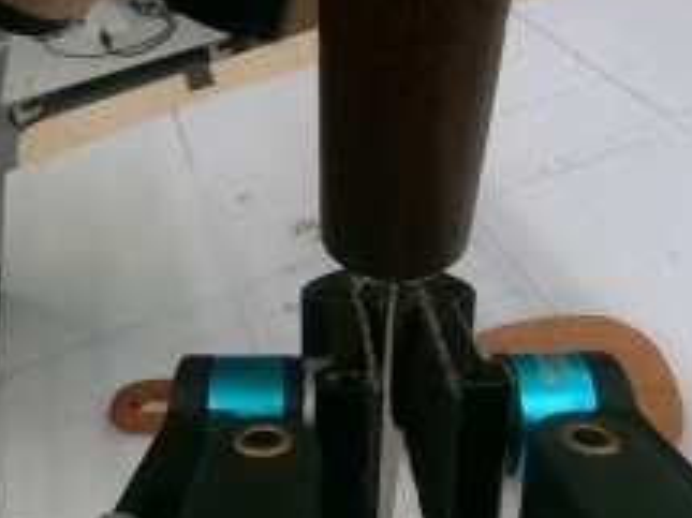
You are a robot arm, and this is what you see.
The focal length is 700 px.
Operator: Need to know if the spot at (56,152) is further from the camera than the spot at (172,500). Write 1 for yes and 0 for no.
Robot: 1
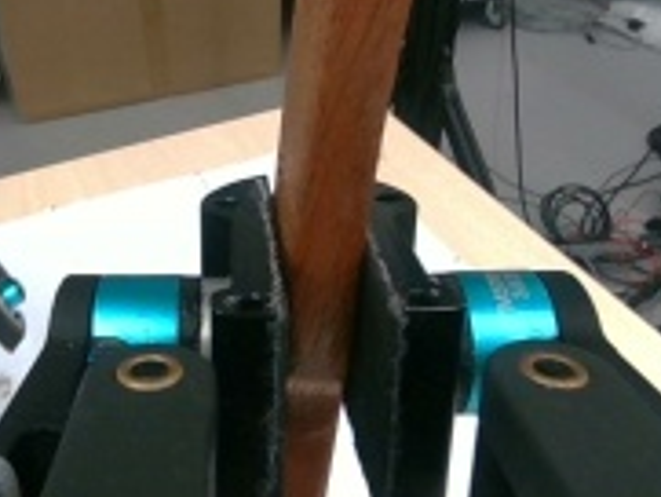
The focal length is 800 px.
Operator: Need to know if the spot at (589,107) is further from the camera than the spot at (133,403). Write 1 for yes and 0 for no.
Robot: 1
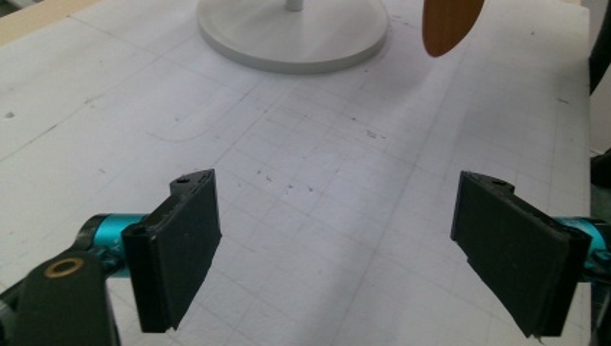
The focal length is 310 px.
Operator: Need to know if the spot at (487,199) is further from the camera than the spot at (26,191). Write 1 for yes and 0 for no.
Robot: 0
